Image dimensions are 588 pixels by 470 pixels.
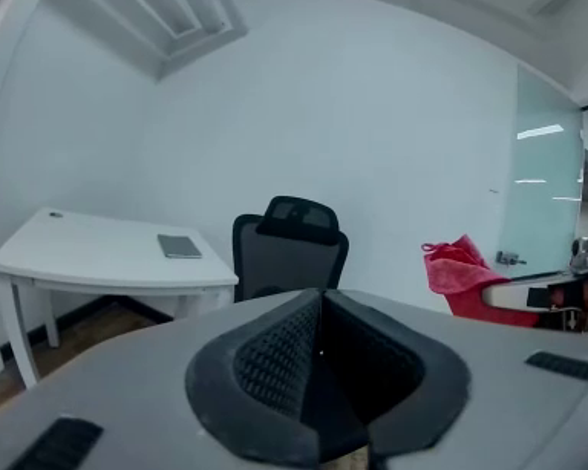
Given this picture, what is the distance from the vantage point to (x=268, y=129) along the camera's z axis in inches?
47.80

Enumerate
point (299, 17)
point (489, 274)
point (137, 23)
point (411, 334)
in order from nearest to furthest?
point (411, 334)
point (489, 274)
point (137, 23)
point (299, 17)

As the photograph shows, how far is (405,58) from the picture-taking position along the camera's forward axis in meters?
1.051

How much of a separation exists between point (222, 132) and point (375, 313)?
138.1 centimetres

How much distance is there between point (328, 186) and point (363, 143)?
321mm

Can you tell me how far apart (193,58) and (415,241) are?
181.6 cm

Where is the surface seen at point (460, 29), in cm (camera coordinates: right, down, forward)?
(117.4, -139.3, 95.4)

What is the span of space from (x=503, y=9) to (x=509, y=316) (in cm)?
256.7

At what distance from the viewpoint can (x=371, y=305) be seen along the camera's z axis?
0.321 ft

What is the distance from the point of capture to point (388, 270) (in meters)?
1.317

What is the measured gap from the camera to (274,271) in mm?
994

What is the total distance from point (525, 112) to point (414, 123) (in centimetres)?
99.5

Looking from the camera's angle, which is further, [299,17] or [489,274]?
[299,17]

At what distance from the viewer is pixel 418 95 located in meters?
1.095

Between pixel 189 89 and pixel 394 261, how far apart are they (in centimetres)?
164.2

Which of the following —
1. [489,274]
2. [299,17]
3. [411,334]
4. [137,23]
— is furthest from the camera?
[299,17]

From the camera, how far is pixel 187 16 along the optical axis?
3.235ft

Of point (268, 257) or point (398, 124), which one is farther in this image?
point (398, 124)

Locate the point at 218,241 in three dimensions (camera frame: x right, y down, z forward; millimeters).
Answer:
(-443, 44, 1362)

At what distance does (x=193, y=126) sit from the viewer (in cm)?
124.5

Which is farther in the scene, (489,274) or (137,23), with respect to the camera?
(137,23)

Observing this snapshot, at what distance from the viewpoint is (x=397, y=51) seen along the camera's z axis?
1045mm

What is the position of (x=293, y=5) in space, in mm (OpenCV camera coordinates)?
(-48, -1468, 1033)
